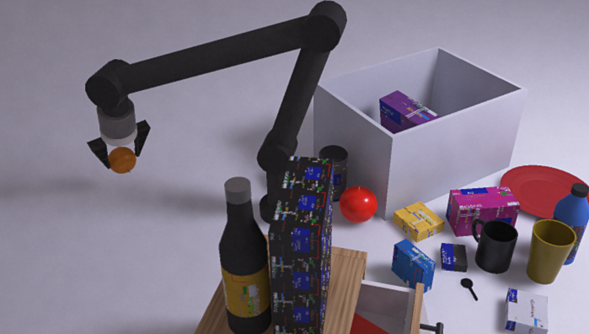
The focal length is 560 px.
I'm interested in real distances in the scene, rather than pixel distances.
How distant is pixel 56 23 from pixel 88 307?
160.5 centimetres

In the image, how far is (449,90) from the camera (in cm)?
151.0

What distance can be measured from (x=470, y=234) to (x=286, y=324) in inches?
25.63

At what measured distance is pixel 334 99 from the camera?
128.6cm

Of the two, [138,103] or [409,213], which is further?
[138,103]

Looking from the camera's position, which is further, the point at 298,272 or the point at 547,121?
the point at 547,121

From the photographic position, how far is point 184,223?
126.1 centimetres

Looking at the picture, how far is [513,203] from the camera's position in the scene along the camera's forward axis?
1.180 m

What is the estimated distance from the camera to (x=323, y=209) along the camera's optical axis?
2.088ft

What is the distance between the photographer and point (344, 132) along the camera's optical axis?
50.88 inches

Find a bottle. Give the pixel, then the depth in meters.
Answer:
(244, 263), 0.668 meters

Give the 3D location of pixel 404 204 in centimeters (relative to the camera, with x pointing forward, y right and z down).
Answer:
(126.5, 24.8, 8.5)

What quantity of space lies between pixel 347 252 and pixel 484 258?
38.5cm

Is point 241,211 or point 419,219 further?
point 419,219

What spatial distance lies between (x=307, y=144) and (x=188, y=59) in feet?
1.839

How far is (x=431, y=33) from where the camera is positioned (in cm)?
215.5

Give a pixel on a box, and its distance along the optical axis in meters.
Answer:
(480, 207), 1.171 meters

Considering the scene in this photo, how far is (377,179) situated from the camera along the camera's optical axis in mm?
1231

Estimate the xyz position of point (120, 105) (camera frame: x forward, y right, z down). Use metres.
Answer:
(1.108, -0.342, -0.122)
